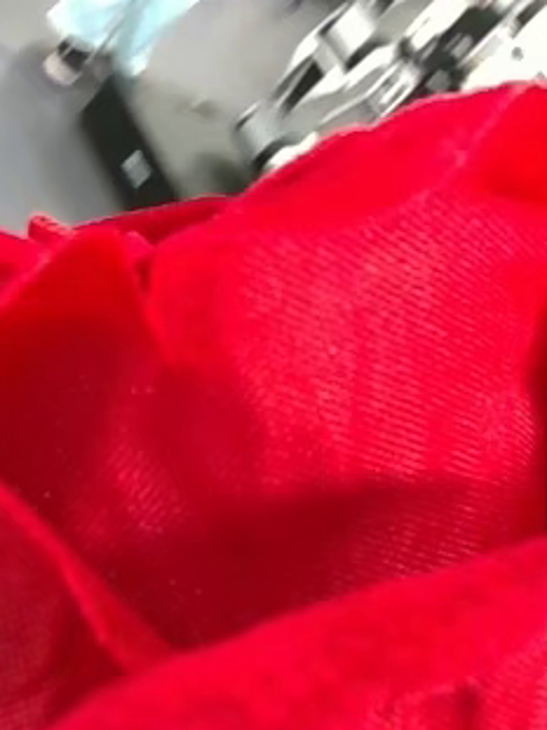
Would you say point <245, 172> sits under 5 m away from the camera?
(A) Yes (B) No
(A)
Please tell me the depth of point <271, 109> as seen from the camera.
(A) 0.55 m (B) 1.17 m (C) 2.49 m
(C)
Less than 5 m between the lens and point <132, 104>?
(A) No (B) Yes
(B)
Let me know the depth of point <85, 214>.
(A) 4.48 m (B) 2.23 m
(B)
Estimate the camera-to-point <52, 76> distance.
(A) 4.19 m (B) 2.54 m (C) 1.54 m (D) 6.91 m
(B)
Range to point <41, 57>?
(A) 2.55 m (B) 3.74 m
(A)
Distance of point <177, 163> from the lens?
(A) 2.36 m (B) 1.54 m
(A)
